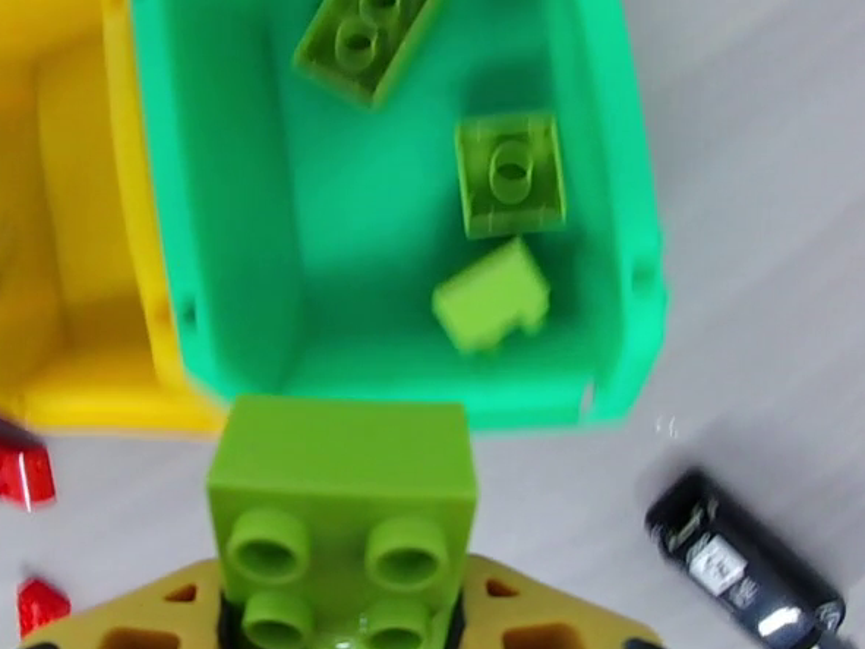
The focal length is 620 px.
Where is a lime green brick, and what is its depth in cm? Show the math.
Location: (496, 298)
Edges: (447, 332), (541, 275)
Size in pixels = sqrt((541 - 447)**2 + (332 - 275)**2) = 110 px
True size ~ 3.2 cm
Depth = focal length * true size / size in pixels = 620 * 3.2 / 110 = 18.0 cm
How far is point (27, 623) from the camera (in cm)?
30.5
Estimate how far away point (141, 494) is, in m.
0.275
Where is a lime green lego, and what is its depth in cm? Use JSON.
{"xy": [343, 503], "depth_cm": 6.3}
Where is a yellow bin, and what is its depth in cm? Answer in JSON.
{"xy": [37, 264], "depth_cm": 24.5}
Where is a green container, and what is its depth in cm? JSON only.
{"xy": [309, 208], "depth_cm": 22.1}
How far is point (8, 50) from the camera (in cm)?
22.5
